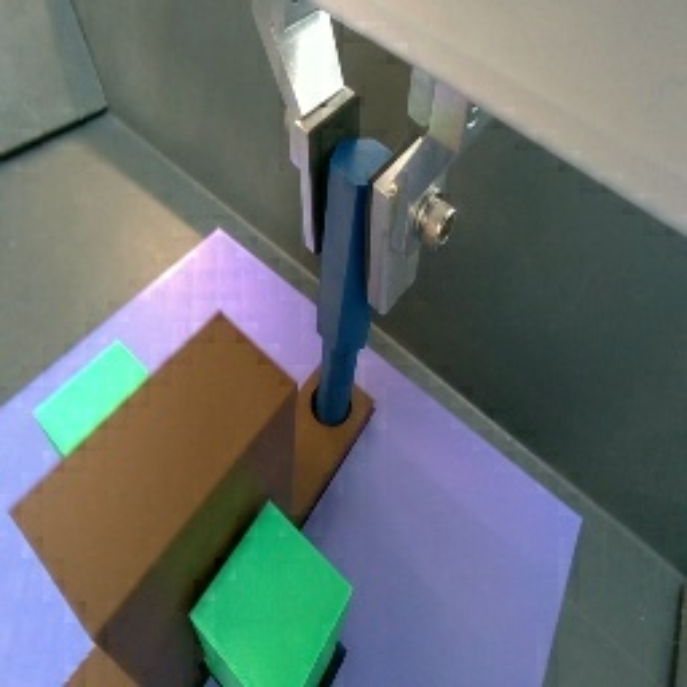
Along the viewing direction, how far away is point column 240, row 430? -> 103 mm.
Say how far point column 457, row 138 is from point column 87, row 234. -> 313 mm.
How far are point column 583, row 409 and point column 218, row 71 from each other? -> 312 mm.
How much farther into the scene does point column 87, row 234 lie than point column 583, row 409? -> 78 mm.
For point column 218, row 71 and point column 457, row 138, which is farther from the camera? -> Point column 218, row 71.
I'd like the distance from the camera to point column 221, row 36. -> 311 mm.
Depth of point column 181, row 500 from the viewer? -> 93 mm.
